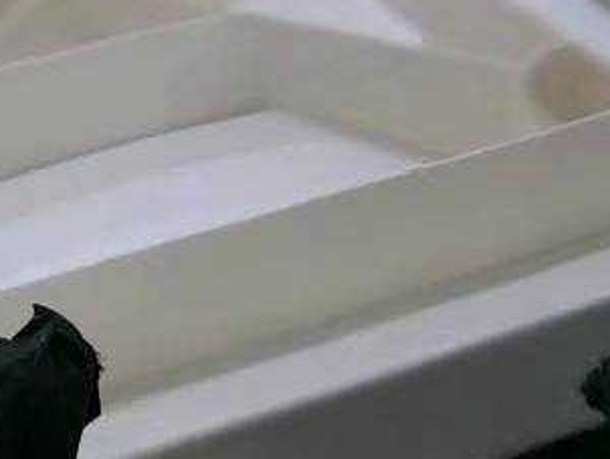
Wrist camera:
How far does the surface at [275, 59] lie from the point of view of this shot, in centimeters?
26.4 centimeters, roughly.

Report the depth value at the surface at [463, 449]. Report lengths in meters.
Approximately 0.146 meters.

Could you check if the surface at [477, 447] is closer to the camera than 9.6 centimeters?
no

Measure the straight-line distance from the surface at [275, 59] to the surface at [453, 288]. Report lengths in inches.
That's roughly 4.4 inches.

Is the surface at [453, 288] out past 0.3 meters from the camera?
no

